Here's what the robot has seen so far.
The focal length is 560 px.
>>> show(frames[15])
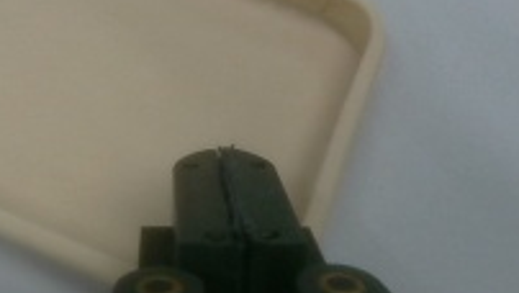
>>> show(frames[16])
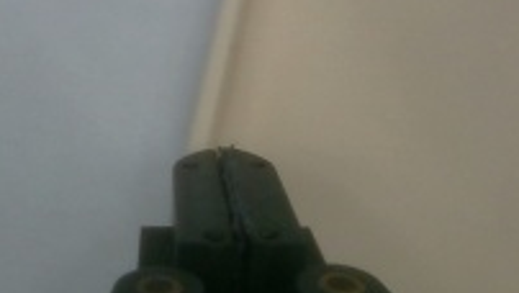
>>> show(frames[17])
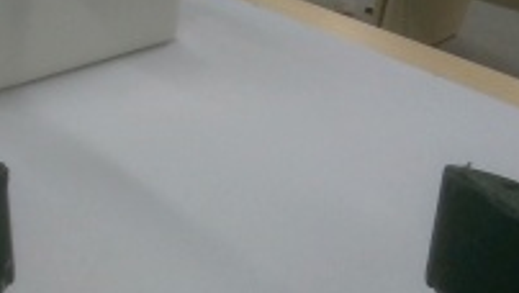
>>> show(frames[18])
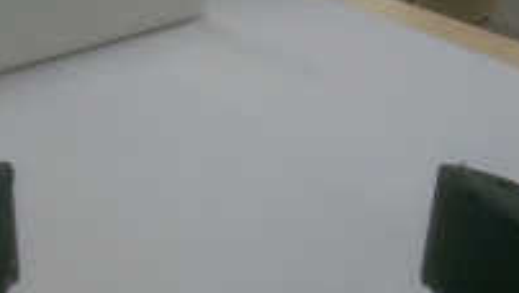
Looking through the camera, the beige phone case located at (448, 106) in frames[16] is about 13.2cm away.
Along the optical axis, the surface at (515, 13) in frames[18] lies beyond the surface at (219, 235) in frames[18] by 196.9cm.
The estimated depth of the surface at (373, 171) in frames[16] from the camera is 10.6cm.
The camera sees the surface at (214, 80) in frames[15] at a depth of 12.0cm.
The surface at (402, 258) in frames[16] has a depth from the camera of 10.3cm.
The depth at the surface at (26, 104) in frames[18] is 34.6cm.
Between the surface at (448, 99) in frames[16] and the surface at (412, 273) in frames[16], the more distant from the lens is the surface at (448, 99) in frames[16].
